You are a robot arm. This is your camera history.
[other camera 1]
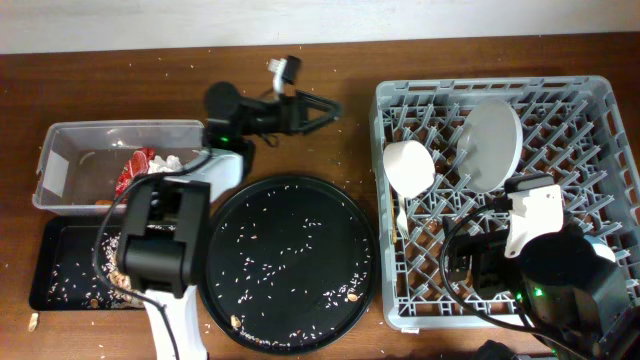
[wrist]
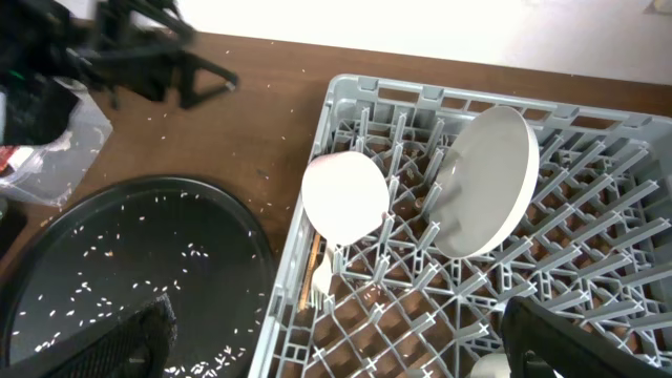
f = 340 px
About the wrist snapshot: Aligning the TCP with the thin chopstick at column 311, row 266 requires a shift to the left.
